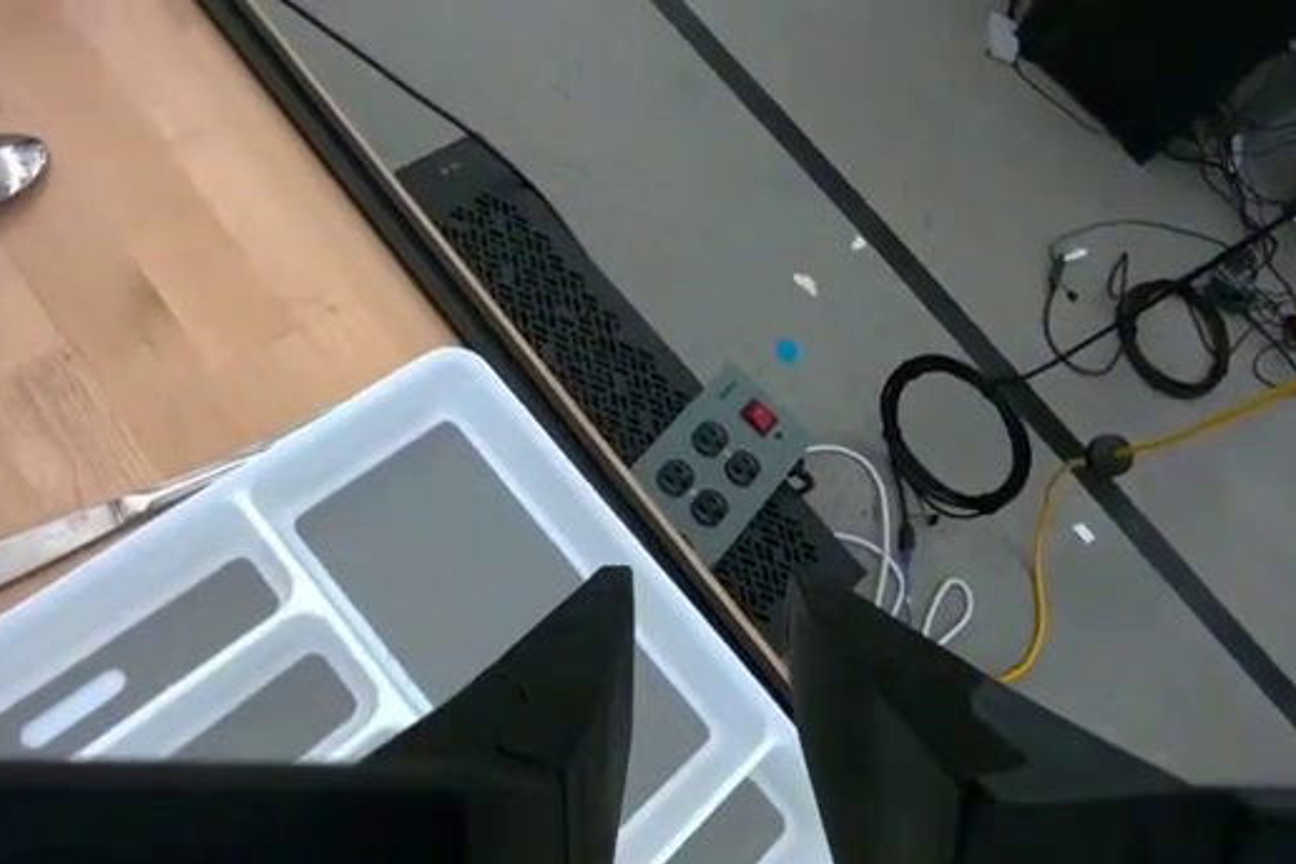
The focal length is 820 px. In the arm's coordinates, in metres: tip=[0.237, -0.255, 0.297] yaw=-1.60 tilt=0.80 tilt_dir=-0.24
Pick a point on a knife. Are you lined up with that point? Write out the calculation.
Knife: pixel (6, 561)
Spot straight below the gripper: (514, 751)
Error right in the image ~ -0.226 m
Error up in the image ~ 0.071 m
Image right, in the arm's axes = (cos(yaw), sin(yaw)) = (cos(-1.60), sin(-1.60)) = (-0.029, -1.000)
Image up, in the arm's axes = (-sin(yaw), cos(yaw)) = (1.000, -0.029)
Move = error right * image right + error up * image up = -0.226 * (-0.029, -1.000) + 0.071 * (1.000, -0.029) = (0.078, 0.224) m
Target = tip + move = (0.237, -0.255) + (0.078, 0.224) = (0.315, -0.031) m
Distance to move = sqrt(0.078**2 + 0.224**2) = 0.237 m
Lined up (within 0.02 m)? 0.237 >= 0.02, so no
